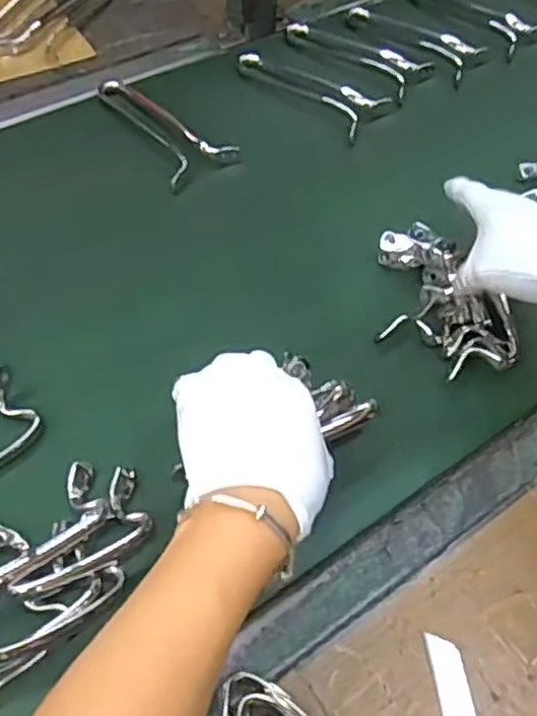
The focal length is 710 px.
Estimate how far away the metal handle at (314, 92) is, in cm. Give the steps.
Opposite edges: (236, 62), (387, 113)
True size ≈ 15.9 cm
Apparent size = sqrt((387 - 236)^2 + (113 - 62)^2) = 159 px
Depth = focal length * true size / apparent size = 710 * 15.9 / 159 = 71.0 cm
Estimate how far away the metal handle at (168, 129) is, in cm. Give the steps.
Opposite edges: (99, 84), (237, 162)
True size ≈ 14.7 cm
Apparent size = sqrt((237 - 99)^2 + (162 - 84)^2) = 159 px
Depth = focal length * true size / apparent size = 710 * 14.7 / 159 = 65.6 cm
